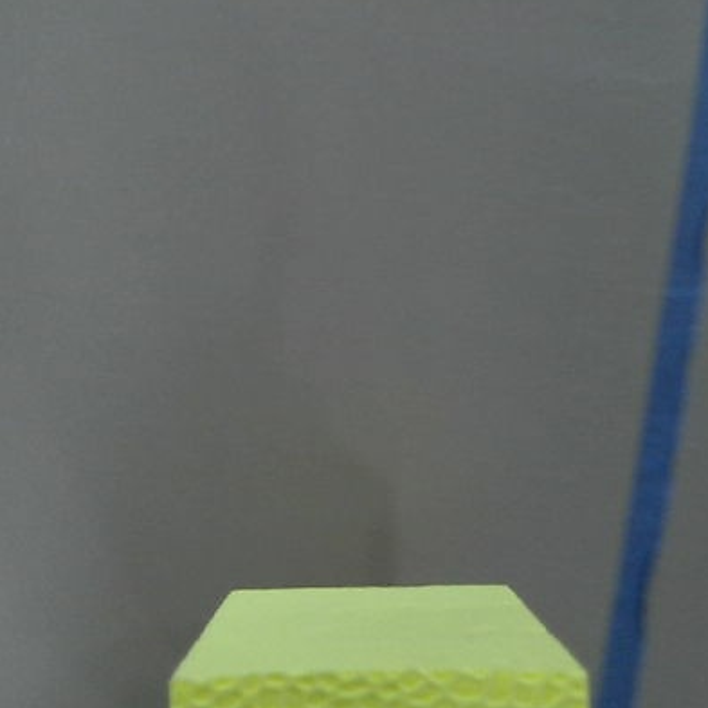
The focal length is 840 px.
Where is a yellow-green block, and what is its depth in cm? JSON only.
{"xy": [379, 687], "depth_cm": 12.5}
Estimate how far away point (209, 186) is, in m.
0.23
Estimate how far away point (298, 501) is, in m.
0.22
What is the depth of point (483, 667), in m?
0.12
